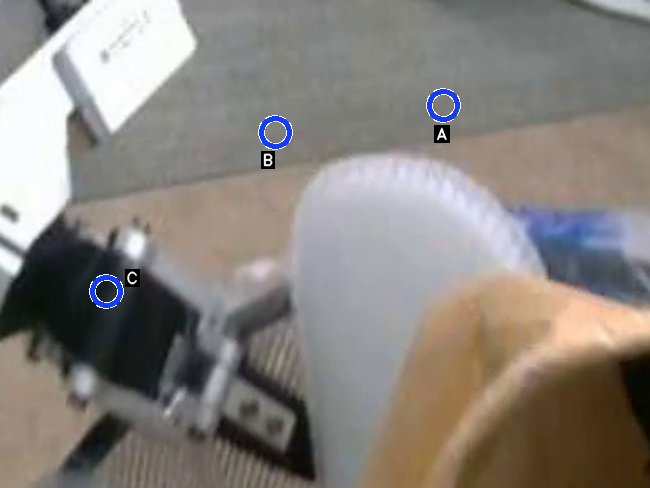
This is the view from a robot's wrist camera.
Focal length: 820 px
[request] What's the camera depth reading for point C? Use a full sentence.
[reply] Along the camera's viewing axis, point C is 22.2 cm out.
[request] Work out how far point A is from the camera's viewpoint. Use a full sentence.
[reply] Seen from the camera, point A lies at a depth of 134.4 cm.
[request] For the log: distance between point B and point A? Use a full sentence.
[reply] The direct distance between point B and point A works out to 29.6 cm.
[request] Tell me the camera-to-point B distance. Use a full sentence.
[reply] Point B is at a depth of 119.9 cm.
